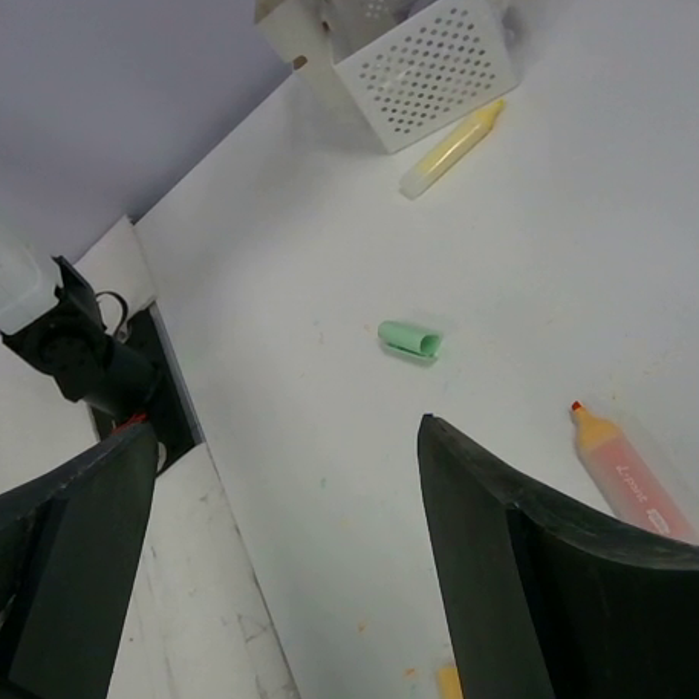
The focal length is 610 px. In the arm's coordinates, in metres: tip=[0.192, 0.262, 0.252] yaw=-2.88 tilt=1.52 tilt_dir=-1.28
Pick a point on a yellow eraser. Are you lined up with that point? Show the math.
Yellow eraser: at (448, 695)
Where the gripper would land if it went straight down: (539, 618)
Gap right in the image ≈ -0.055 m
Gap up in the image ≈ -0.030 m
Image right, in the arm's axes = (cos(yaw), sin(yaw)) = (cos(-2.88), sin(-2.88)) = (-0.966, -0.259)
Image up, in the arm's axes = (-sin(yaw), cos(yaw)) = (0.259, -0.966)
Move = gap right × image right + gap up × image up = -0.055 × (-0.966, -0.259) + (-0.030) × (0.259, -0.966) = (0.045, 0.043) m
Target = tip + move = (0.192, 0.262) + (0.045, 0.043) = (0.237, 0.305) m
Distance to move = √(0.045² + 0.043²) = 0.062 m
Lined up (within 0.02 m)? 0.062 ≥ 0.02, so no
